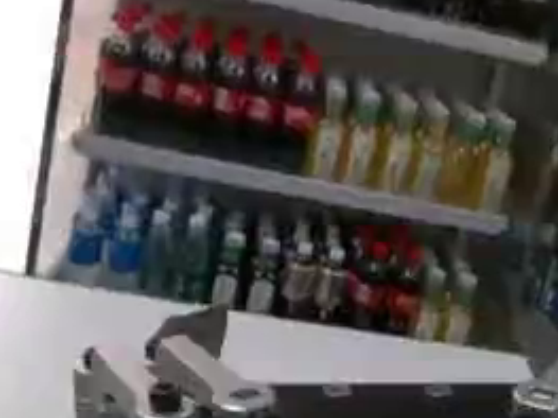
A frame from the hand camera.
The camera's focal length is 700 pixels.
Is the gap between the camera and pixel 105,155 smaller than 2 meters? Yes or no?
yes

Does pixel 476,77 or pixel 183,306 sit farther from the camera?
pixel 476,77

dist pixel 105,155 to pixel 26,13?
0.77 meters

Between pixel 26,13 and pixel 315,96, which is nearer the lens?
pixel 315,96

Distance to pixel 395,18 exceeds distance to pixel 368,336 by how much?
0.66 meters

